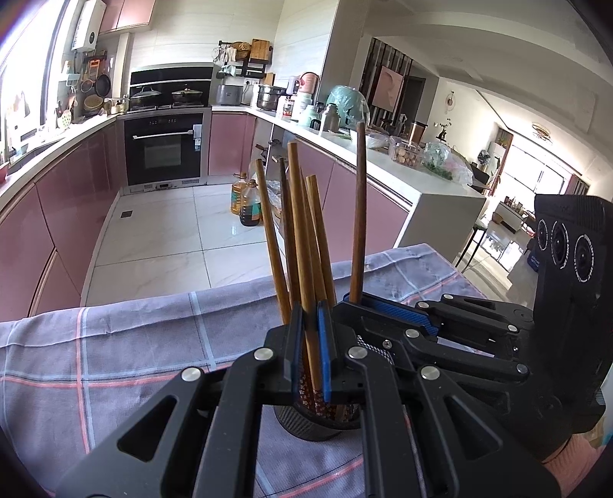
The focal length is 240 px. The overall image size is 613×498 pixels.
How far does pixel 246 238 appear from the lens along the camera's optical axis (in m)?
1.632

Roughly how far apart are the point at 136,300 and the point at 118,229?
66.67 inches

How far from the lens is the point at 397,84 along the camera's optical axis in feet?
9.653

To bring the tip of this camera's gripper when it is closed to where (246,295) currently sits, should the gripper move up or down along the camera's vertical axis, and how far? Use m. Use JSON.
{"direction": "down", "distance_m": 0.025}

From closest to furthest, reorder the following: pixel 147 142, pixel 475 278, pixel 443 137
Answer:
1. pixel 147 142
2. pixel 475 278
3. pixel 443 137

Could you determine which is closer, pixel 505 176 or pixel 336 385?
pixel 336 385

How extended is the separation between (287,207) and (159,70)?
103.63 inches

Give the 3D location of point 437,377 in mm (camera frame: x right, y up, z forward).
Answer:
(43, -43, 61)

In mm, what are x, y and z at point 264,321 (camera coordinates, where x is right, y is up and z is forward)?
(-52, -89, 273)

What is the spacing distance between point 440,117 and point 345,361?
5.076 m

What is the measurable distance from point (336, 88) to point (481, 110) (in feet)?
16.792

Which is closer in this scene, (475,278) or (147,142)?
(147,142)

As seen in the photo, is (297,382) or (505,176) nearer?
(297,382)

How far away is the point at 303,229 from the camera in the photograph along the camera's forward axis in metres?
0.126

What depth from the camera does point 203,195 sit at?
2008mm

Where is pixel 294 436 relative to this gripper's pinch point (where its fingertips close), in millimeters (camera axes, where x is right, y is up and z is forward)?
(-13, -146, 42)

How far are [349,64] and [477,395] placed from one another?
6.440 feet

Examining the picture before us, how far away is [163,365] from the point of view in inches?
7.57

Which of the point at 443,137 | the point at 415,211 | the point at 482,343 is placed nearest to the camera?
the point at 482,343

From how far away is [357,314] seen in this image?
12.3 cm

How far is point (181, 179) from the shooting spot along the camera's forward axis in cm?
200.0

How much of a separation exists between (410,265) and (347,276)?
0.157m

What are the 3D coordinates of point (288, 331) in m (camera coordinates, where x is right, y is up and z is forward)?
(-0.008, -0.035, 0.094)

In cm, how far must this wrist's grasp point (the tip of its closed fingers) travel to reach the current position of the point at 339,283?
22.0

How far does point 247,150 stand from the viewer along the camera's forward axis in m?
2.041

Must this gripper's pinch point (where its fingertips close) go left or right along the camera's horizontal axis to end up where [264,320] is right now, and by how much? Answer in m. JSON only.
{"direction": "left", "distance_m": 0.052}

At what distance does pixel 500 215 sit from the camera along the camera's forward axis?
3.349m
